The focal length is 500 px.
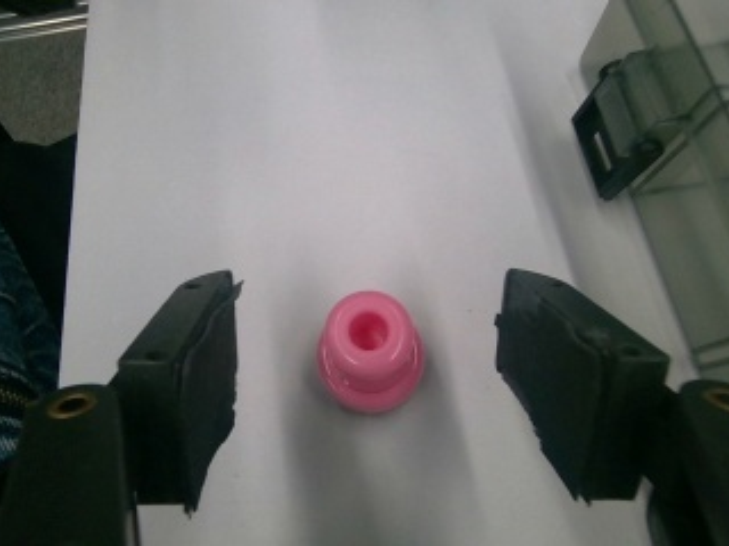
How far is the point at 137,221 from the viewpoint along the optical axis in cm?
14.6

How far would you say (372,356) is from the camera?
95mm

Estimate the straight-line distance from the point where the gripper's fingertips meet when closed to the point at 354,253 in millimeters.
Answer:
31

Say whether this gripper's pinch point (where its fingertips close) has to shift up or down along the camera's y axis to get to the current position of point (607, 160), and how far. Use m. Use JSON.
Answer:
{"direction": "up", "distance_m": 0.036}

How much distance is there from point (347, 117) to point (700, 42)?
112 mm

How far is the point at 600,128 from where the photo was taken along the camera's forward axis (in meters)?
0.134

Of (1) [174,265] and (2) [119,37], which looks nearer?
(1) [174,265]

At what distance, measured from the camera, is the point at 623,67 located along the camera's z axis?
0.123 metres

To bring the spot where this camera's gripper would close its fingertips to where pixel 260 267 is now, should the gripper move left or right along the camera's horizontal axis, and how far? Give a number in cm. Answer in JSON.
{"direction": "left", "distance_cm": 3.0}

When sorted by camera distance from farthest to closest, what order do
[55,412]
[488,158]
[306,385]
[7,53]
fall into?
[7,53] > [488,158] > [306,385] > [55,412]

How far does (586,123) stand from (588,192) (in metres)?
0.019

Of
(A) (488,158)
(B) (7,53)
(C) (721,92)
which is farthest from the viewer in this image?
(B) (7,53)

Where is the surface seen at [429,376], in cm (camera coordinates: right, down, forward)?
(1.6, 2.7, 13.0)

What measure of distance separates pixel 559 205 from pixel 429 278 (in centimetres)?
4.3

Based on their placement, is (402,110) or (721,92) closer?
(721,92)

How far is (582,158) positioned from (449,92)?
0.045m

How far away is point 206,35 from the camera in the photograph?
17.0cm

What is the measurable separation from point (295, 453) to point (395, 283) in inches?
2.05

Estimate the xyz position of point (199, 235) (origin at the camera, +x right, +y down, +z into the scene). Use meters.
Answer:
(-0.049, -0.011, 0.145)

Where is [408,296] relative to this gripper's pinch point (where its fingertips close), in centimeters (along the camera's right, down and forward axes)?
(1.2, 0.0, 2.4)

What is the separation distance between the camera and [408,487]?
0.121 meters

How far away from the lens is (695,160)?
111 mm

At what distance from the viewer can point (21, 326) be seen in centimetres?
19.8

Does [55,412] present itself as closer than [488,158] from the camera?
Yes

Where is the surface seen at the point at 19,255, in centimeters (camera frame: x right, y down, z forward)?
(-18.2, -0.9, 24.7)

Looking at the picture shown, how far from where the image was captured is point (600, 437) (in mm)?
69

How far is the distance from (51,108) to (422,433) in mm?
1161
